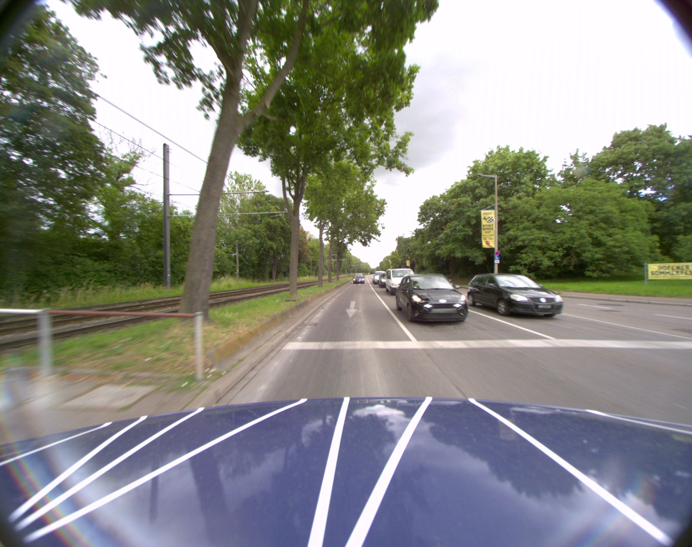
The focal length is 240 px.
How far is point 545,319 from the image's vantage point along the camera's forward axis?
8.12 m

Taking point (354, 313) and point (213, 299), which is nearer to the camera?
point (354, 313)

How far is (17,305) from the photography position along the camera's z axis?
10.3 metres

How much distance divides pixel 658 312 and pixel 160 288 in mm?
26413

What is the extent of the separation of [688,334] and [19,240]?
2363 centimetres

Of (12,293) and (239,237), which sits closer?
(12,293)

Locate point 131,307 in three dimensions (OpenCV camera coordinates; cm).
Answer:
(-1128, 162, 1269)

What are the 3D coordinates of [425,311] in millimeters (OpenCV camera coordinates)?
(2203, 992, 6882)

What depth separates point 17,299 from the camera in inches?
474

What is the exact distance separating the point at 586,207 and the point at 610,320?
1826 centimetres

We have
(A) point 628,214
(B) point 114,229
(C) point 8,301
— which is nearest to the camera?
(C) point 8,301

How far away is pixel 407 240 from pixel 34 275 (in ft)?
203

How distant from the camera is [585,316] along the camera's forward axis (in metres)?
8.75

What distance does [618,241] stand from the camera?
61.4 feet

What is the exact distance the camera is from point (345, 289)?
24.7 m

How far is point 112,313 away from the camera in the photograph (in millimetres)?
11039

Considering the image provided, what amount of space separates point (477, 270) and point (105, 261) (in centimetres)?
4008

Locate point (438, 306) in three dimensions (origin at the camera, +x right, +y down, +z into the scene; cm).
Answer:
(256, 84, 680)

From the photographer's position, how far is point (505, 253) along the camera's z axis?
25466 millimetres

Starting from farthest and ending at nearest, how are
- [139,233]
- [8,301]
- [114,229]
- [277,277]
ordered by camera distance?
[277,277]
[139,233]
[114,229]
[8,301]

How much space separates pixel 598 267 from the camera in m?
24.1

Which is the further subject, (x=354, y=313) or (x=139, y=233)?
(x=139, y=233)

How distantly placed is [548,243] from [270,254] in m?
34.4
